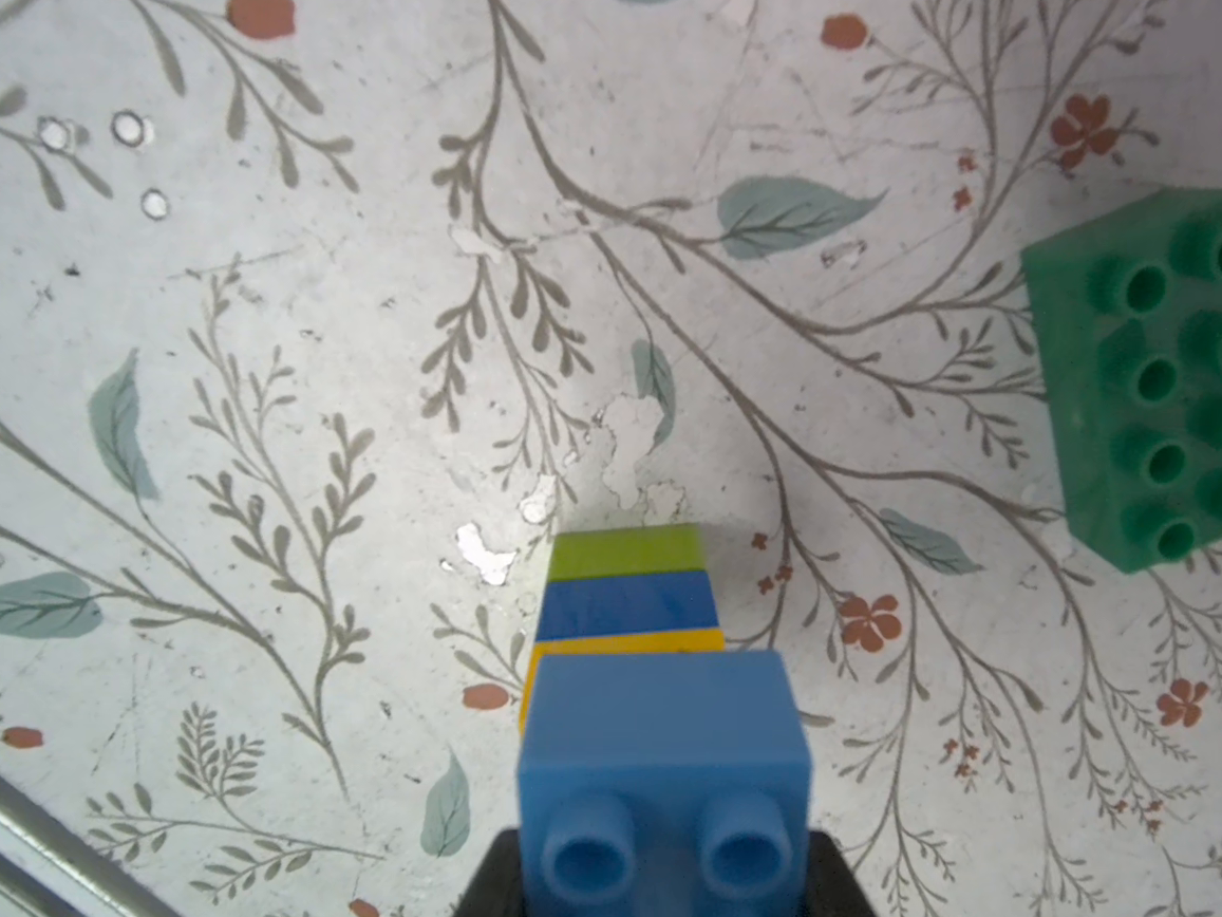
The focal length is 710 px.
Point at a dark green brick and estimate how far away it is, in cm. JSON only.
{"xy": [1152, 345], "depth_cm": 13.0}
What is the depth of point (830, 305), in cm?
14.4
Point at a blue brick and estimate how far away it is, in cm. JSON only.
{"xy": [666, 755], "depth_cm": 7.0}
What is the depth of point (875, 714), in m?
0.177
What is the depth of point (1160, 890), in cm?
20.5
